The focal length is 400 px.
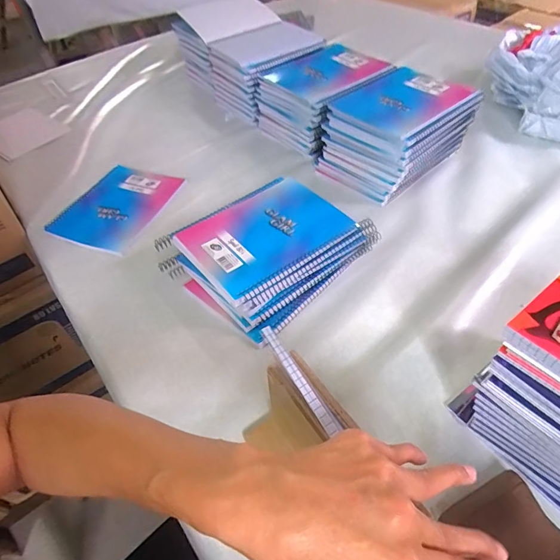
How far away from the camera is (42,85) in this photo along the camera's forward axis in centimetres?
112.0

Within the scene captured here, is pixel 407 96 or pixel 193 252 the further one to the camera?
pixel 407 96

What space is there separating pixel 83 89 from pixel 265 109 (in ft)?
1.86

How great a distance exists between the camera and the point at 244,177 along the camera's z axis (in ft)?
2.41

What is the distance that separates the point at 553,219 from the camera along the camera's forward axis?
0.59 metres

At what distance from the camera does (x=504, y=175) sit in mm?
687

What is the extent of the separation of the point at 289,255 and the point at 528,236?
1.154ft

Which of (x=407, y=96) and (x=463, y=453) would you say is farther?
(x=407, y=96)

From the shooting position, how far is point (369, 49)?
4.050 ft

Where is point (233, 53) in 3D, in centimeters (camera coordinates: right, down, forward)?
(-10.7, -52.4, 92.4)

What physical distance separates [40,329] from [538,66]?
1048mm

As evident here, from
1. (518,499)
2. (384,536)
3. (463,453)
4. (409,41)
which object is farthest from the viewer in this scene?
(409,41)

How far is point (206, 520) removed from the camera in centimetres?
20.4

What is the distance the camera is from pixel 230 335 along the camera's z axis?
1.636 feet

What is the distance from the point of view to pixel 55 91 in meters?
1.06

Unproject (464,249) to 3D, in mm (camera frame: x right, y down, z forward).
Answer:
(265, -43, 573)

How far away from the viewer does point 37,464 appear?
0.888 ft

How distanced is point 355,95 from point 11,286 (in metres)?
0.67

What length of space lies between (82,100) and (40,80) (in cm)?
23.5

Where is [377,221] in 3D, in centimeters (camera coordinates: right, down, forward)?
(15.3, -9.3, 63.0)

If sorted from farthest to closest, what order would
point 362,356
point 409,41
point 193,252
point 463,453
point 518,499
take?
point 409,41
point 193,252
point 362,356
point 463,453
point 518,499

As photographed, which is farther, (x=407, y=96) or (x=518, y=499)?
(x=407, y=96)

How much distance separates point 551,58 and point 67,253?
34.59 inches
